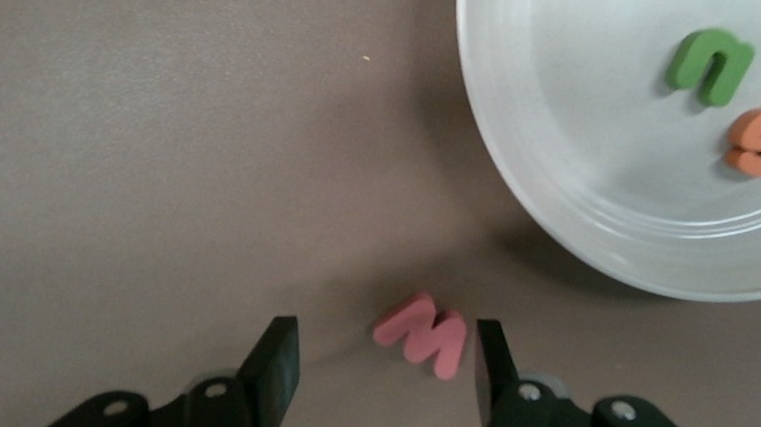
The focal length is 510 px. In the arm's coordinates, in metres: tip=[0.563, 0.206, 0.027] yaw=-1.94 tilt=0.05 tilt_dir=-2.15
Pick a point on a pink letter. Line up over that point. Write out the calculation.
Pink letter: pixel (422, 334)
Where the gripper would land: (389, 311)
Offset right in the picture ~ 0.012 m
Offset up in the picture ~ -0.009 m
Picture right, in the arm's axes = (cos(yaw), sin(yaw)) = (cos(-1.94), sin(-1.94)) = (-0.361, -0.933)
Picture up, in the arm's axes = (-sin(yaw), cos(yaw)) = (0.933, -0.361)
Move = offset right * picture right + offset up * picture up = 0.012 * (-0.361, -0.933) + (-0.009) * (0.933, -0.361) = (-0.013, -0.008) m
Goal = tip + move = (0.563, 0.206) + (-0.013, -0.008) = (0.550, 0.198) m
Distance to move = sqrt((-0.013)**2 + (-0.008)**2) = 0.015 m
Lined up to begin with (within 0.02 m)? 0.015 < 0.02, so yes
